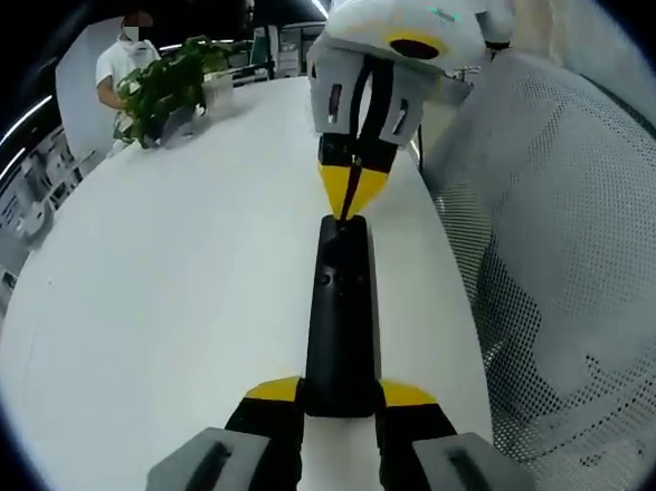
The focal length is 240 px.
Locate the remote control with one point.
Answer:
(342, 316)

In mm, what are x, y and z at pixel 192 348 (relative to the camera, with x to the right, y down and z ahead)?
(-95, 69, 132)

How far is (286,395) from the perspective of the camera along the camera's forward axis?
7.9 cm

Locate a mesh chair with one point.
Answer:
(576, 266)

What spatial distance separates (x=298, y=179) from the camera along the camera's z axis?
10.43 inches

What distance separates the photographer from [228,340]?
0.451 ft

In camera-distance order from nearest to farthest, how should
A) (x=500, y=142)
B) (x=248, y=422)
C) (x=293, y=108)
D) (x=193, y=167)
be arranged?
(x=248, y=422) → (x=500, y=142) → (x=193, y=167) → (x=293, y=108)

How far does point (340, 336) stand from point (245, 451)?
8.5 cm

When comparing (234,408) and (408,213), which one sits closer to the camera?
(234,408)

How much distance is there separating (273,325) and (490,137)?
24.9cm

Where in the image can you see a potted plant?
(173,87)

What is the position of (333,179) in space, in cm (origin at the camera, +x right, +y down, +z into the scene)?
(0.4, -4.7, 16.2)

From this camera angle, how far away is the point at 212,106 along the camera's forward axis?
0.483 m

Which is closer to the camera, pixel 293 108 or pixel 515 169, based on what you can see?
pixel 515 169

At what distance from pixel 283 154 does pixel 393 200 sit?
0.590 ft

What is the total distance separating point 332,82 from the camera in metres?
0.121

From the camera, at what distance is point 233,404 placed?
108 mm

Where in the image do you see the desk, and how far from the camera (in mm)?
(184, 287), 168 mm

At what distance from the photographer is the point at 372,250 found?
7.13 inches

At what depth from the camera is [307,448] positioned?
0.091 m

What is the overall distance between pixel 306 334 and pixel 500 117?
251 mm

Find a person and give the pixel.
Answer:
(125, 59)
